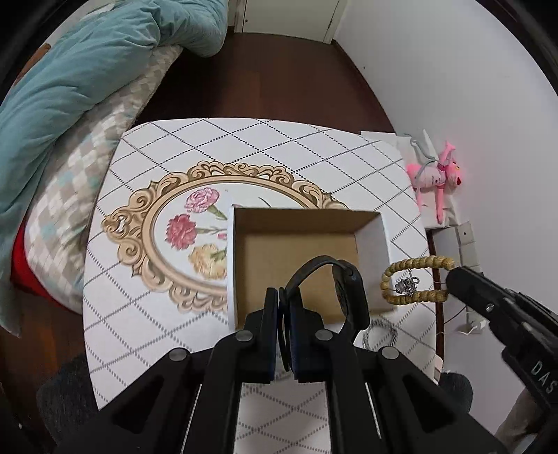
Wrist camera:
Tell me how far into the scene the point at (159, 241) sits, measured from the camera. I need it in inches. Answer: Its depth is about 9.7 inches.
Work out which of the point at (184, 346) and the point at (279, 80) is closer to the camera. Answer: I'd say the point at (184, 346).
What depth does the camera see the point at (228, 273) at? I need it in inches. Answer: Close to 7.3 inches.
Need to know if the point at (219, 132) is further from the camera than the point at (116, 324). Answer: yes
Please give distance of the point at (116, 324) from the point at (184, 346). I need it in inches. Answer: The distance is about 4.0 inches.
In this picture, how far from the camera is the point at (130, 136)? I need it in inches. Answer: It's about 11.1 inches away.
